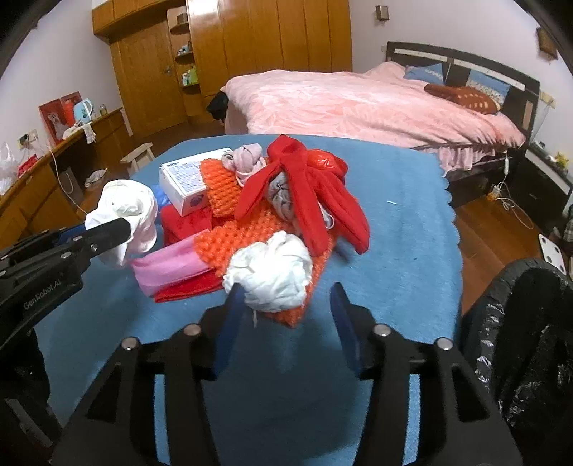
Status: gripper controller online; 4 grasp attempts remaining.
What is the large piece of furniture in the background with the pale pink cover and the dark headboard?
It is a bed.
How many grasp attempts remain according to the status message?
4 grasp attempts
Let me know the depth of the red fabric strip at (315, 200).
The depth is 157 millimeters.
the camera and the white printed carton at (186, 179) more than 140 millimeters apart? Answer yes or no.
Yes.
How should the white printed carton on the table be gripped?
It should be gripped gently by its opposite sides so that the carton is not crushed.
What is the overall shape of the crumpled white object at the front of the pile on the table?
Roughly round
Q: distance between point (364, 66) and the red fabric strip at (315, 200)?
The distance is about 3490 millimeters.
